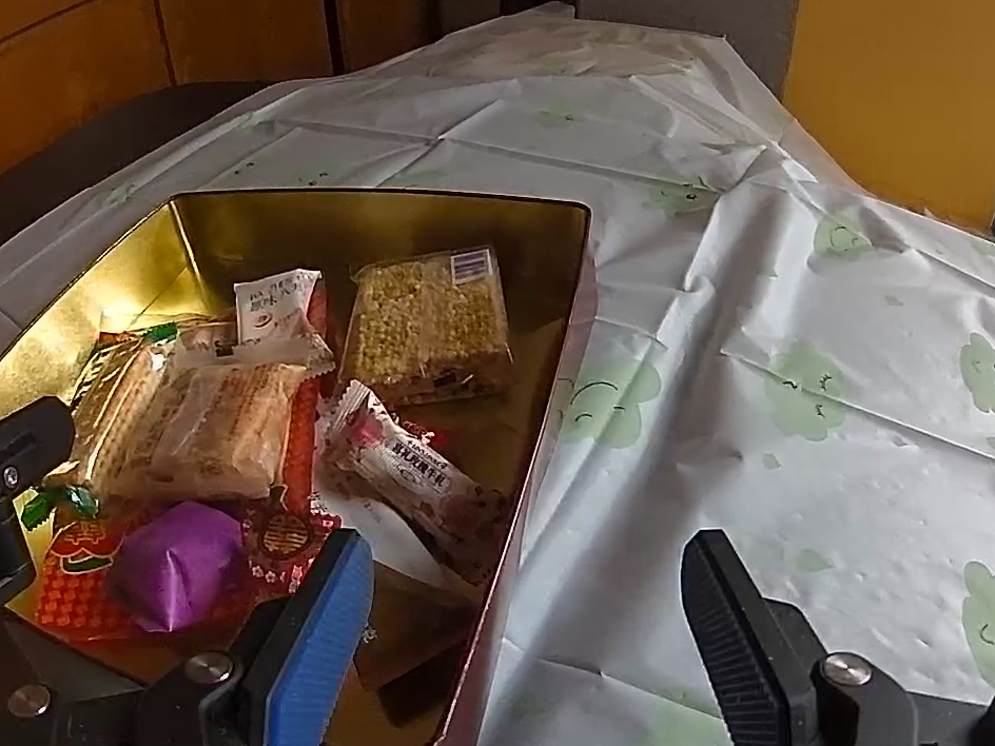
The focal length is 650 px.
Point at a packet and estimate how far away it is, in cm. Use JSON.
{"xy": [431, 332], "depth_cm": 28.9}
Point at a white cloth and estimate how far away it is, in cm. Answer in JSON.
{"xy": [929, 428], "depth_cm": 27.5}
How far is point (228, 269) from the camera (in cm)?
39.3
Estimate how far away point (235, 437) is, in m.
0.23
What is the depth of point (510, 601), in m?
0.21
